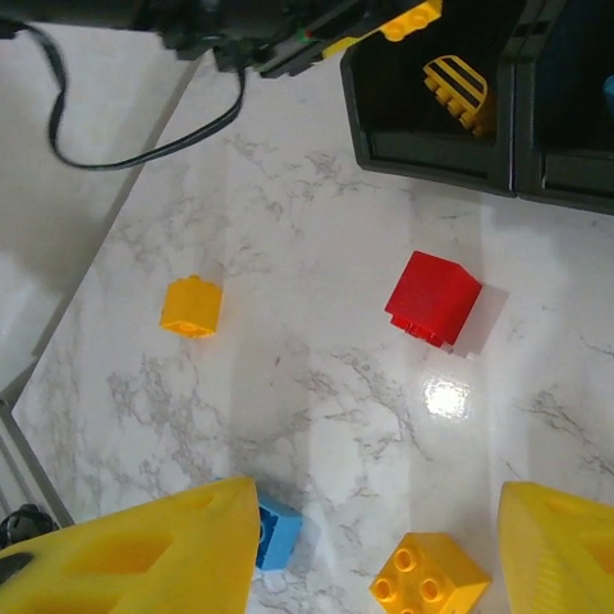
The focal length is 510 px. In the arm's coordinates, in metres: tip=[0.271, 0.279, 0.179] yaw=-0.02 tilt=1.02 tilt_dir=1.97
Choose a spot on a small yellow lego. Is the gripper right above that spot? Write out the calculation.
Small yellow lego: at (429, 576)
Where the gripper would land: (588, 536)
Offset right in the image: about -0.058 m
Offset up in the image: about -0.015 m
Image right, in the arm's axes = (cos(yaw), sin(yaw)) = (cos(-0.02), sin(-0.02)) = (1.000, -0.020)
Image up, in the arm's axes = (-sin(yaw), cos(yaw)) = (0.020, 1.000)
Move = offset right * image right + offset up * image up = -0.058 * (1.000, -0.020) + (-0.015) * (0.020, 1.000) = (-0.058, -0.014) m
New position = tip + move = (0.271, 0.279) + (-0.058, -0.014) = (0.213, 0.265) m
Length of the move = sqrt((-0.058)^2 + (-0.014)^2) = 0.060 m
Lined up (within 0.02 m)? 0.060 >= 0.02, so no
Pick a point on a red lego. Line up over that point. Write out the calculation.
Red lego: at (434, 297)
Where the gripper would land: (588, 536)
Offset right in the image: about -0.050 m
Offset up in the image: about 0.115 m
Image right, in the arm's axes = (cos(yaw), sin(yaw)) = (cos(-0.02), sin(-0.02)) = (1.000, -0.020)
Image up, in the arm's axes = (-sin(yaw), cos(yaw)) = (0.020, 1.000)
Move = offset right * image right + offset up * image up = -0.050 * (1.000, -0.020) + 0.115 * (0.020, 1.000) = (-0.048, 0.116) m
New position = tip + move = (0.271, 0.279) + (-0.048, 0.116) = (0.223, 0.395) m
Length of the move = sqrt((-0.048)^2 + 0.116^2) = 0.126 m
Lined up before the move (within 0.02 m)? 0.126 >= 0.02, so no
